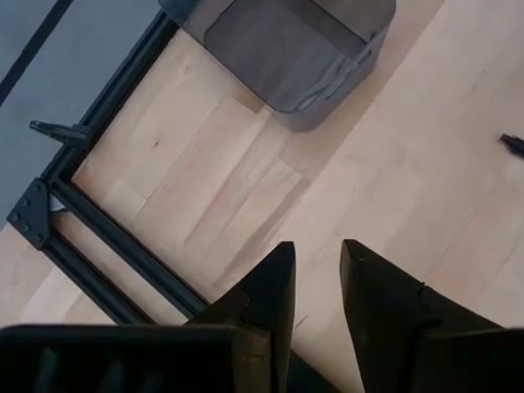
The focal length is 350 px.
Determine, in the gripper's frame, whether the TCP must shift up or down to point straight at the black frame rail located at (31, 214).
For pointing at the black frame rail located at (31, 214), the required vertical shift in the gripper's own frame is down.
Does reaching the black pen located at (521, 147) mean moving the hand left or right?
For the black pen located at (521, 147), it's right.
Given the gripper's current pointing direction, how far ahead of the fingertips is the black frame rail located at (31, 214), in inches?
10.4 inches in the pointing direction.
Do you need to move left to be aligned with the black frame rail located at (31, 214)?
Yes.
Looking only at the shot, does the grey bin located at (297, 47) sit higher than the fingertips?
Yes.
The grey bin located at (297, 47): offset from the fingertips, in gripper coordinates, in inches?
The fingertips will meet the grey bin located at (297, 47) after a gripper-frame move of 0.3 inches right, 3.2 inches up and 12.6 inches forward.
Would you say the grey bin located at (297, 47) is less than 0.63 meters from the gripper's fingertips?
Yes.
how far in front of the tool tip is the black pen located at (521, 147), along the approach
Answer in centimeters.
The black pen located at (521, 147) is 22.2 centimeters ahead.
